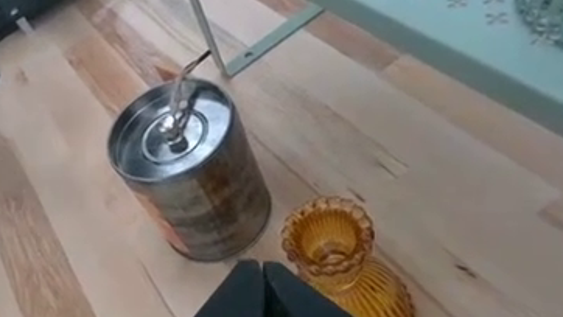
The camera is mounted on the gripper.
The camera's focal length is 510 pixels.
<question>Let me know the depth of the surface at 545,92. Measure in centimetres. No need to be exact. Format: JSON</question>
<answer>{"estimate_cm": 16}</answer>
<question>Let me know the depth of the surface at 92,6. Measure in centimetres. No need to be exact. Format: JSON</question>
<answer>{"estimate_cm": 56}</answer>
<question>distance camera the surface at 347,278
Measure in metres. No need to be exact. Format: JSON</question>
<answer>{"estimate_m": 0.22}</answer>
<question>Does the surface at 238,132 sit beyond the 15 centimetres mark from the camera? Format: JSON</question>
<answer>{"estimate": true}</answer>
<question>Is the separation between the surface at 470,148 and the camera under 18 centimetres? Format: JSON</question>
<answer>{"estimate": false}</answer>
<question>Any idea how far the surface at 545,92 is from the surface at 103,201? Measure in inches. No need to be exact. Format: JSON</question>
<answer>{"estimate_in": 12}</answer>
